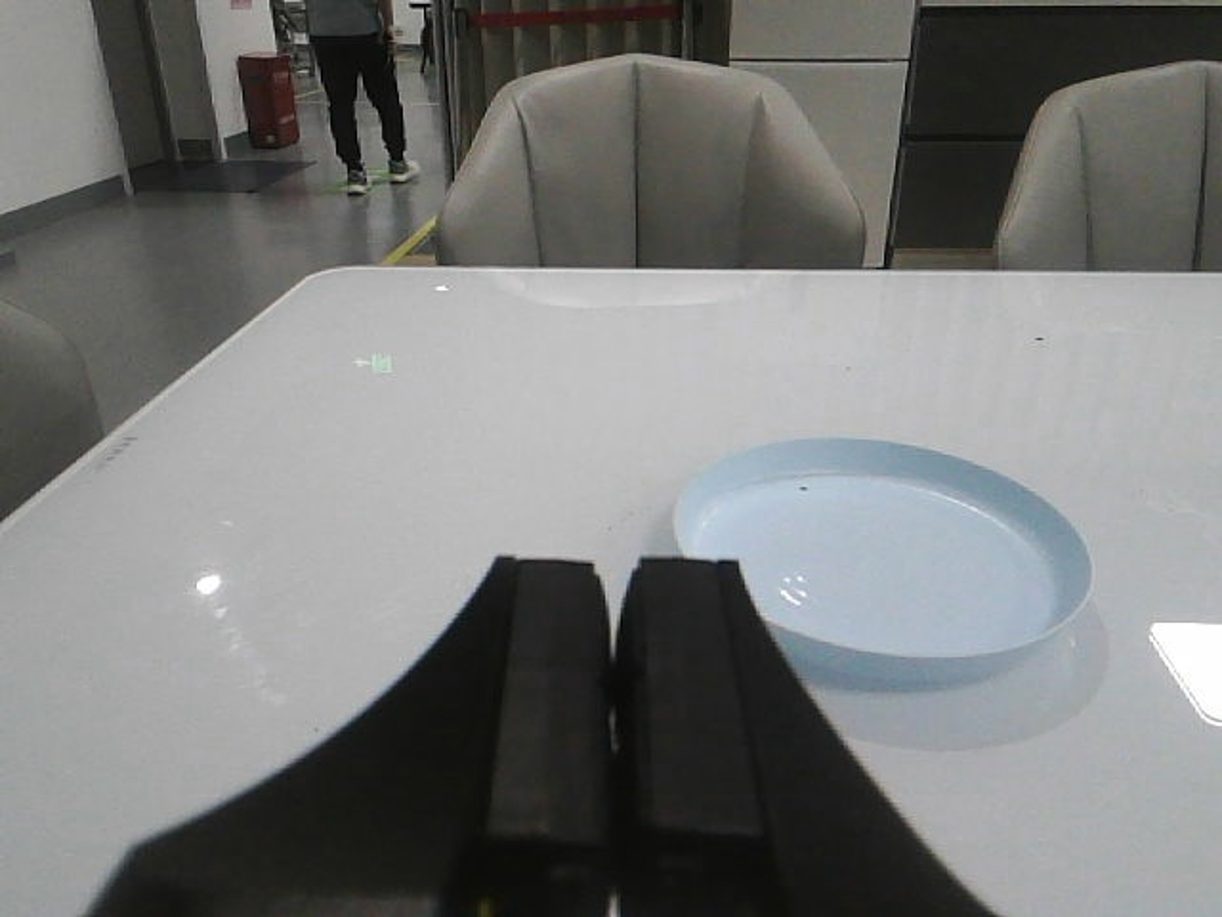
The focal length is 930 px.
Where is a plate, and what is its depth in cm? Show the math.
Position in the image: (905, 562)
Opposite edges: (675, 518), (1083, 600)
Size in the image = sqrt((1083 - 675)^2 + (600 - 518)^2) = 416 px
True size: about 18.3 cm
Depth = focal length * true size / size in the image = 930 * 18.3 / 416 = 40.9 cm
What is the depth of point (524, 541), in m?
0.46
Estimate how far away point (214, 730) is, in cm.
35.0
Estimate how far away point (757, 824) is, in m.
0.07
